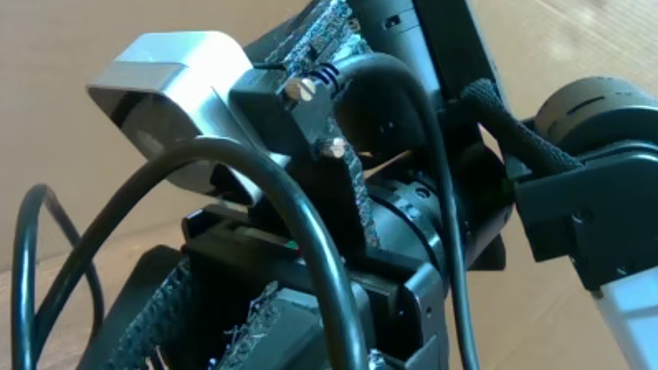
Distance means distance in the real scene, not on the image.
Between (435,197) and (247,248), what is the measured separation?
0.074 metres

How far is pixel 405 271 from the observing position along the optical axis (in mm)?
145

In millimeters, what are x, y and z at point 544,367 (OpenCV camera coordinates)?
(365, 309, 875)

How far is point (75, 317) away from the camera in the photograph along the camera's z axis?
73.3 cm

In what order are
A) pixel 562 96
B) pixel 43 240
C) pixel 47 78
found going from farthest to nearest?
pixel 43 240
pixel 47 78
pixel 562 96

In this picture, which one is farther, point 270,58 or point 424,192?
point 424,192

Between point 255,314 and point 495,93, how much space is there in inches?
4.77

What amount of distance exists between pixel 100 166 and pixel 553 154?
0.703 m

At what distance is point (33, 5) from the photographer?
0.560 m

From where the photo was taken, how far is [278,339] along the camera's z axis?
0.429ft

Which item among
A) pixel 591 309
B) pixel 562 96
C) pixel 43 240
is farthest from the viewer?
pixel 591 309

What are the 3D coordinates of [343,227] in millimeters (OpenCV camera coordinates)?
(4, 12, 157)

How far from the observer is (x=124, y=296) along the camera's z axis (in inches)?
6.44

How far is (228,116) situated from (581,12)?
0.787 m

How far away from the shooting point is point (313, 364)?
12.8 centimetres

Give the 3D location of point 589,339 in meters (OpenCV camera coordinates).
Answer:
(0.420, 0.250, 0.832)

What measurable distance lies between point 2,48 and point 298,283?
21.61 inches

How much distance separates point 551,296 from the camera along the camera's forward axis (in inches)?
33.56

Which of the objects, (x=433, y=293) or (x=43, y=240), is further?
(x=43, y=240)

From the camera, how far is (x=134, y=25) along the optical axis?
0.667 m

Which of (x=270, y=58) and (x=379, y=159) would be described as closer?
(x=270, y=58)

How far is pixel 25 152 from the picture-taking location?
0.659 m

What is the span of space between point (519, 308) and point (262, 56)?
85.4 centimetres
